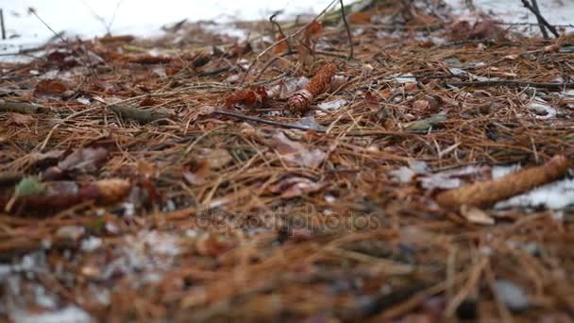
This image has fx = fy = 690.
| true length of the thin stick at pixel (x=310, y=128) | 7.3 in. |
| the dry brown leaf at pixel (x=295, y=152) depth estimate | 23.5 in. |
